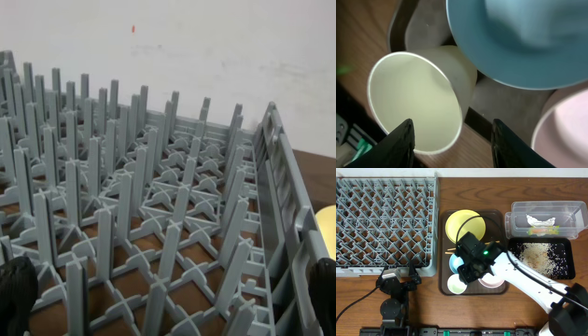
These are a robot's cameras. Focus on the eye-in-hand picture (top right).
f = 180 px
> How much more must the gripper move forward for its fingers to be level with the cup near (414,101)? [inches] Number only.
2.7
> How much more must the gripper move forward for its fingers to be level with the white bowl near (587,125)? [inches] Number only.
2.1
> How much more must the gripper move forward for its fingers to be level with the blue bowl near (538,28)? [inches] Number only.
3.1
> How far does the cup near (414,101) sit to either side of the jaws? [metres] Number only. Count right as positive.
-0.034
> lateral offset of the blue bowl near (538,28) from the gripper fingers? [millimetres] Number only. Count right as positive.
75
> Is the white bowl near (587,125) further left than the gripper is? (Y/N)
N
